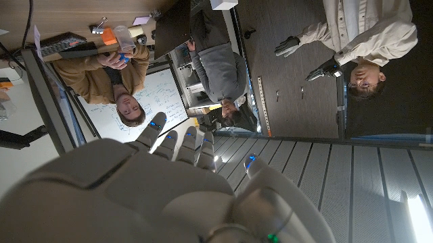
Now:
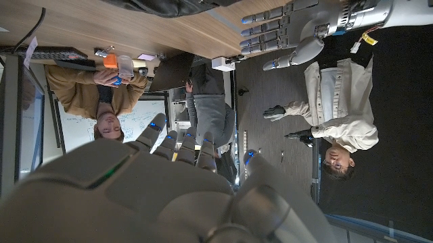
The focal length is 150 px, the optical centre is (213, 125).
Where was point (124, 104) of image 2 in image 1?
[135, 81]
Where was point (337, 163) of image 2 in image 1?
[364, 82]
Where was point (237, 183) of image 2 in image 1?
[258, 131]
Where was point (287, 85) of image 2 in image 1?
[299, 8]
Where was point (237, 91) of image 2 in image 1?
[243, 34]
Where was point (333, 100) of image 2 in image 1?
[359, 7]
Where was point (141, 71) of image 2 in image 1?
[140, 40]
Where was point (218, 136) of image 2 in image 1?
[232, 88]
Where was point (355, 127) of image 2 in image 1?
[389, 34]
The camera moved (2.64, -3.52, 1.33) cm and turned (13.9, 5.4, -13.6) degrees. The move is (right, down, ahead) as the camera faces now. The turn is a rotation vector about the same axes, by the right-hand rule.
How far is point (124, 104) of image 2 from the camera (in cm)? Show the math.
Match in image 1: (135, 81)
Lens distortion: small
Corrected for the turn = (135, 81) rotated by (-13.9, -5.4, 13.6) degrees = (130, 99)
Shift in x = 130 − 124 = 6 px, too small to triangulate
Depth by eye ≈ 122.7 cm
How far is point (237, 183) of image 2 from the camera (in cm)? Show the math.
Match in image 1: (258, 131)
Lens distortion: small
Corrected for the turn = (258, 131) rotated by (-13.9, -5.4, 13.6) degrees = (238, 177)
Shift in y = 177 − 183 = -6 px, too small to triangulate
Depth by eye ≈ 217.7 cm
